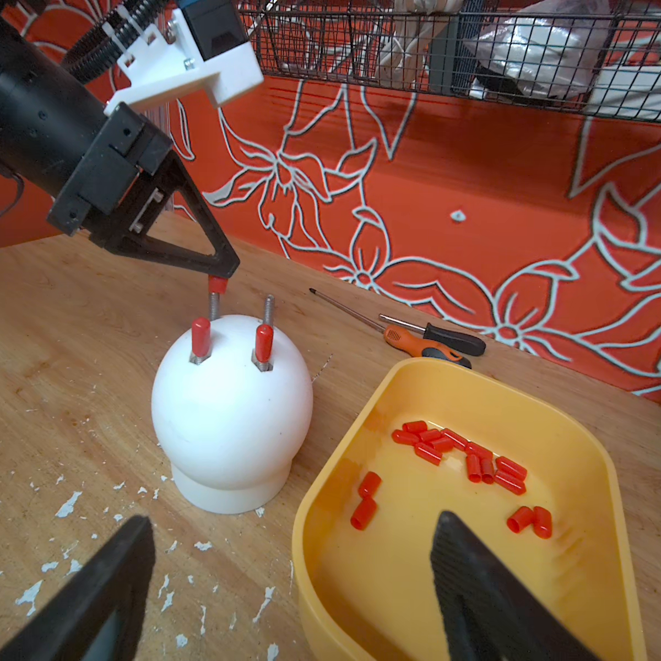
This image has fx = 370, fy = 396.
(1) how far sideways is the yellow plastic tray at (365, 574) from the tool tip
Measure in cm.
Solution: 4.7 right
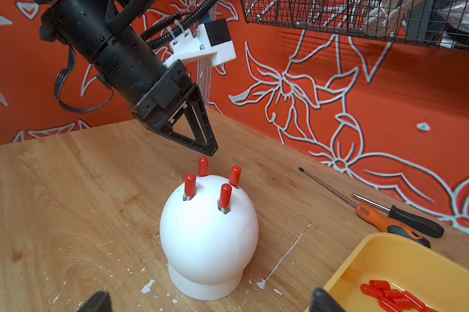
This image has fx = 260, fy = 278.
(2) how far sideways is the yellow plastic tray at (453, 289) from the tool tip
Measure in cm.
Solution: 27.7 right
